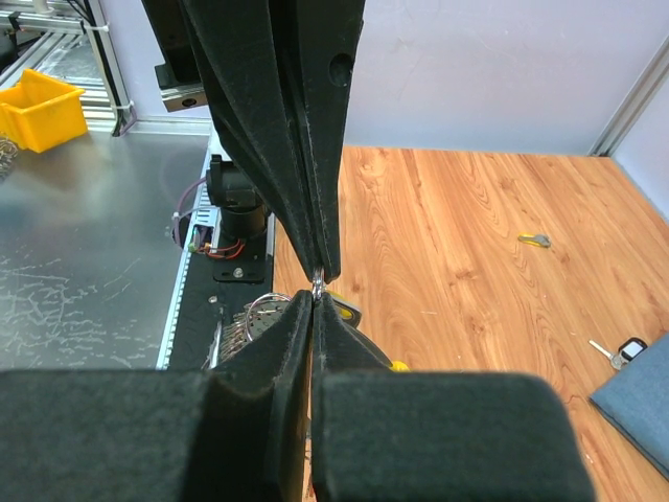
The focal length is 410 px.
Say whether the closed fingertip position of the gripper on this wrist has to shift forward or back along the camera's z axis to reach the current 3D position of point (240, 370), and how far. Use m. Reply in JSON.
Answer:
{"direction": "back", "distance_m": 0.071}

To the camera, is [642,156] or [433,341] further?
[642,156]

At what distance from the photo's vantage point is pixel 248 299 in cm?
54.2

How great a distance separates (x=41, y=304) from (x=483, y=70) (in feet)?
2.681

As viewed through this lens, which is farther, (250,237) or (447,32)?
(447,32)

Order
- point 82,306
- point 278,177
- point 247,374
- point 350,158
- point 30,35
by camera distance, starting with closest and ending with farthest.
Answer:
1. point 247,374
2. point 278,177
3. point 82,306
4. point 350,158
5. point 30,35

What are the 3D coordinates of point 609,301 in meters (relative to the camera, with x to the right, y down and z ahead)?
(0.415, 0.079, 0.600)

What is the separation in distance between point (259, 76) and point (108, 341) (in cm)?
47.2

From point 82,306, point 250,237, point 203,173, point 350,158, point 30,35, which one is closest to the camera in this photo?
point 82,306

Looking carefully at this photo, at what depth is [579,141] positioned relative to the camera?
903 millimetres

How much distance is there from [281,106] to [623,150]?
39.49 inches

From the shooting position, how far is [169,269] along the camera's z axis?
563 mm

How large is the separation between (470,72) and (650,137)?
0.390 meters

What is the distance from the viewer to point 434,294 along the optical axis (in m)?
0.580

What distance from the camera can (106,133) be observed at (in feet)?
2.492

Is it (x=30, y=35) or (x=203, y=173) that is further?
(x=30, y=35)

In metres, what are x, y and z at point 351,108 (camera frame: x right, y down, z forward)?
(0.041, -0.281, 0.812)

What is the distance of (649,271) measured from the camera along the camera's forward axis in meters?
0.651

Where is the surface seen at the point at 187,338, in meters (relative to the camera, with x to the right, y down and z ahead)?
(-0.176, 0.110, 0.497)

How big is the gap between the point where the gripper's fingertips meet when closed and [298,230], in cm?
2.7

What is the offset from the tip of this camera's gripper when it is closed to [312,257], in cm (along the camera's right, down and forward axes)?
(-0.1, -1.6, 0.4)

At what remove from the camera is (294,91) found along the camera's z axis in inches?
4.91

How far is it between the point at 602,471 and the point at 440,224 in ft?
1.273

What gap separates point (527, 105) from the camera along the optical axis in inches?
32.66

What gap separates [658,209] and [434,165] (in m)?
0.430

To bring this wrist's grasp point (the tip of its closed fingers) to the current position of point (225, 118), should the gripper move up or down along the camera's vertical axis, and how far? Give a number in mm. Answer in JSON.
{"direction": "up", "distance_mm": 69}

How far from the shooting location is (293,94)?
4.94 inches
